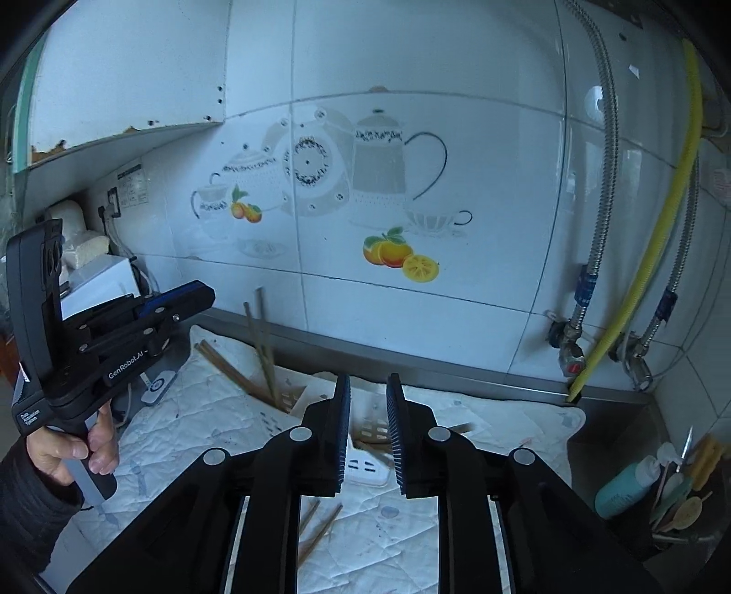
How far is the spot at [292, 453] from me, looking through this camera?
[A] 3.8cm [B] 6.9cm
[B] 6.9cm
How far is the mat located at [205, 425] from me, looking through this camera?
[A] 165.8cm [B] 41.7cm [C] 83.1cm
[B] 41.7cm
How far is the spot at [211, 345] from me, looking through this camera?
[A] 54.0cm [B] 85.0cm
[A] 54.0cm
